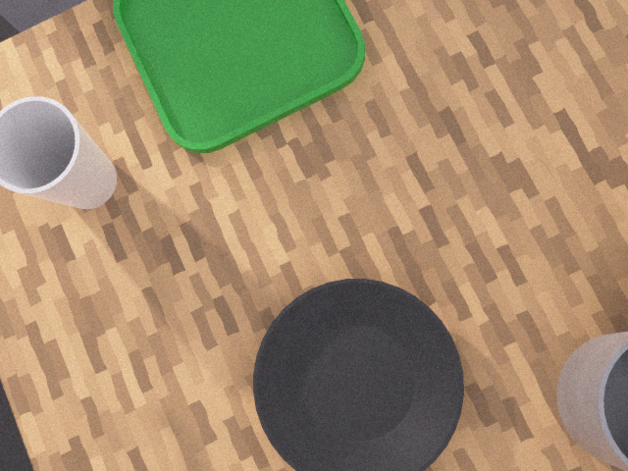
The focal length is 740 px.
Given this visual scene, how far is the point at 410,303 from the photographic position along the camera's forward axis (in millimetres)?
527

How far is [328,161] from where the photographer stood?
0.571 m

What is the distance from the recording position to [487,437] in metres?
0.528

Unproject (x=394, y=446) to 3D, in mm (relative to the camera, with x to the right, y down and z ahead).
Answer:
(57, 149, 523)

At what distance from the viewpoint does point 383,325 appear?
1.774ft

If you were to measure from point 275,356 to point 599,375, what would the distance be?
21.7 cm

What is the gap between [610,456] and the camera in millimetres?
447

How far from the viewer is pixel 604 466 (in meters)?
0.519

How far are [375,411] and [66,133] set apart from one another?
1.003 feet

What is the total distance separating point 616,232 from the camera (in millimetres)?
545

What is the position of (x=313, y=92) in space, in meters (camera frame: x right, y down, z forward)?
(0.000, -0.110, 0.570)

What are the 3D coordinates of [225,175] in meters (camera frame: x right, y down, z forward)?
(-0.070, -0.047, 0.576)

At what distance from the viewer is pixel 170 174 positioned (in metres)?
0.580

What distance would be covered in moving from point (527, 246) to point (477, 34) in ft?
0.557

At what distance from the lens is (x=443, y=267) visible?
55.1cm

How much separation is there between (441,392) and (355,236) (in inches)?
5.08
